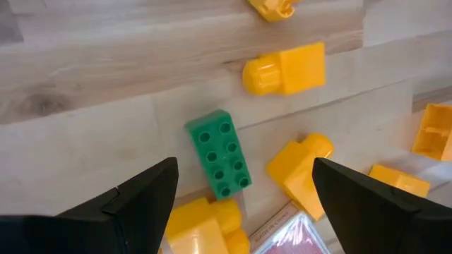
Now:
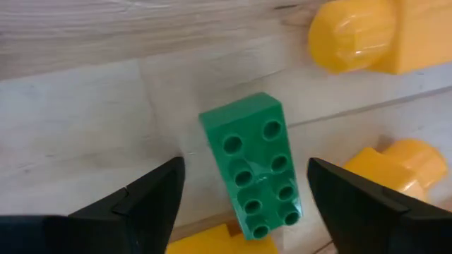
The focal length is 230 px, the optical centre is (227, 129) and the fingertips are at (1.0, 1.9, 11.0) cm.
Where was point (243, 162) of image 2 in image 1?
[211, 147]
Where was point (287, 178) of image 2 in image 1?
[237, 156]
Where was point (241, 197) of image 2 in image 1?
[211, 169]
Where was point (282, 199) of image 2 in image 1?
[236, 170]
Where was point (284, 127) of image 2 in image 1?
[232, 126]
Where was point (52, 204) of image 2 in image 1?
[96, 182]
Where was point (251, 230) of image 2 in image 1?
[220, 191]
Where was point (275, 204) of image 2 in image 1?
[233, 174]
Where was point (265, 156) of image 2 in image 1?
[223, 143]
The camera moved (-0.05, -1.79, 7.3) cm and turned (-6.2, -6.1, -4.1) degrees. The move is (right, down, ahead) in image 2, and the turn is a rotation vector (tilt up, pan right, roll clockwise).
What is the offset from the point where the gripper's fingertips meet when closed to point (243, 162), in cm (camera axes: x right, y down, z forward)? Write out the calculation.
In image 1: (211, 147)
Lens distortion: small
With the camera's turn undone = (211, 147) rotated by (6.2, 6.1, 4.1) degrees = (235, 122)
Parallax in y = 122 - 162 = -40 px
Pixels from centre = 122 - 129 = -7 px
Depth = (focal length * move down - pixels from centre * move ahead) / parallax = (230 * (-1.79) - (-7) * 7.3) / (-40) = (-411.7 - (-51.1)) / (-40) = -360.6 / (-40) = 9.0 cm
Right of the camera = (x - centre x) * depth / focal length = (243 - 227) * 9.0 / 230 = 0.6 cm
Down from the camera = (y - centre y) * depth / focal length = (162 - 129) * 9.0 / 230 = 1.3 cm
Offset = (right, down, depth) - fingertips = (0.6, 1.3, 9.0) - (1.0, 1.9, 11.0) = (-0.4, -0.6, -2.0) cm
Between the fingers? maybe
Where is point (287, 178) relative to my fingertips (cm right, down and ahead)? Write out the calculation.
In image 1: (237, 156)
Lens distortion: small
With the camera's turn undone = (237, 156) rotated by (6.2, 6.1, 4.1) degrees = (261, 133)
Parallax in y = 133 - 178 = -45 px
Pixels from centre = 133 - 129 = 4 px
Depth = (focal length * move down - pixels from centre * move ahead) / parallax = (230 * (-1.79) - 4 * 7.3) / (-45) = (-411.7 - 29.2) / (-45) = -440.9 / (-45) = 9.8 cm
Right of the camera = (x - centre x) * depth / focal length = (287 - 227) * 9.8 / 230 = 2.6 cm
Down from the camera = (y - centre y) * depth / focal length = (178 - 129) * 9.8 / 230 = 2.1 cm
Offset = (right, down, depth) - fingertips = (2.6, 2.1, 9.8) - (1.0, 1.9, 11.0) = (1.6, 0.2, -1.2) cm
Between the fingers? yes
